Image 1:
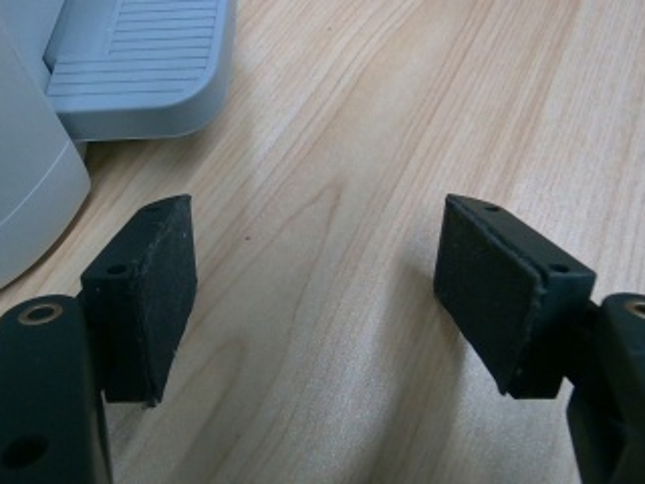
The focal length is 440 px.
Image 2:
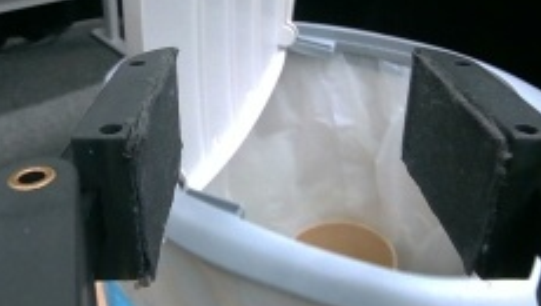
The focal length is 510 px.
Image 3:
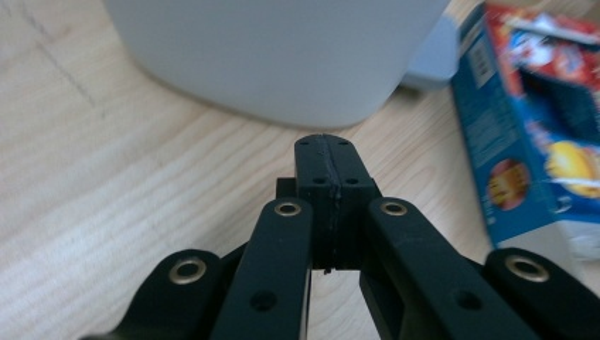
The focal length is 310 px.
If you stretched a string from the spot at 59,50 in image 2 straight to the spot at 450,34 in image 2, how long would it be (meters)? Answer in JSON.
{"estimate_m": 1.627}
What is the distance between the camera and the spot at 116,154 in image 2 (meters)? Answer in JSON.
{"estimate_m": 0.077}
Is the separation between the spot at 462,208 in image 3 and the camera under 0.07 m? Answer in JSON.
{"estimate": false}
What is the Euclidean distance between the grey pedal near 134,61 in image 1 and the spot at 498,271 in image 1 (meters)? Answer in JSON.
{"estimate_m": 0.087}
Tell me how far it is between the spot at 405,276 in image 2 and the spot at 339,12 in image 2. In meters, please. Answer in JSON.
{"estimate_m": 1.613}
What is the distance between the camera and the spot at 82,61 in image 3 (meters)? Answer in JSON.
{"estimate_m": 0.189}
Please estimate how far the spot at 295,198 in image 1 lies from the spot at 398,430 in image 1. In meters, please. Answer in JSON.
{"estimate_m": 0.061}
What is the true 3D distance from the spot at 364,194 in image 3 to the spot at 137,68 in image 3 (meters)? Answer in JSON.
{"estimate_m": 0.174}
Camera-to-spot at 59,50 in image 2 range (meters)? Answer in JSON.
{"estimate_m": 2.174}
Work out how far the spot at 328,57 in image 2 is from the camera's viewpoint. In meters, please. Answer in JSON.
{"estimate_m": 0.297}
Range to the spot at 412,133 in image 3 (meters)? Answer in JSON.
{"estimate_m": 0.198}
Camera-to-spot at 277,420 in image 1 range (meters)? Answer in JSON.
{"estimate_m": 0.093}
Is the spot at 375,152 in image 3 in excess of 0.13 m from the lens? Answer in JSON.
{"estimate": true}
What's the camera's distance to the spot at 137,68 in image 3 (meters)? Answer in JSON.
{"estimate_m": 0.192}
